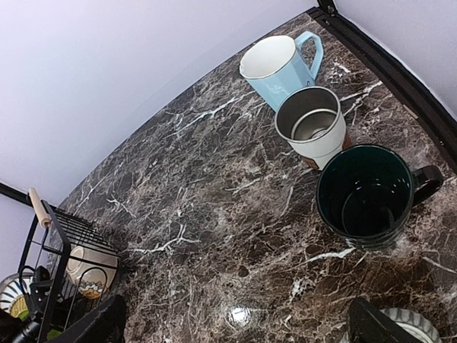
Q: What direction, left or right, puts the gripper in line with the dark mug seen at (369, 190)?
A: right
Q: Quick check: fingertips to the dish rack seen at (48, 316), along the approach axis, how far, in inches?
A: 4.8 in
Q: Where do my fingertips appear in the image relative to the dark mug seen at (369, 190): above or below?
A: below
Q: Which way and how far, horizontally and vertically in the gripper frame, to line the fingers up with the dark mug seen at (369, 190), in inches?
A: right by 5.8 in / down by 1.4 in
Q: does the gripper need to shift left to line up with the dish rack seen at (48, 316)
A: yes
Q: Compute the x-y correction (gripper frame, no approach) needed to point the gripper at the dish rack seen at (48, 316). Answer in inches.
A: left by 12.0 in / down by 9.4 in
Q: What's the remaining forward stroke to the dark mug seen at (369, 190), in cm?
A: 17.6 cm
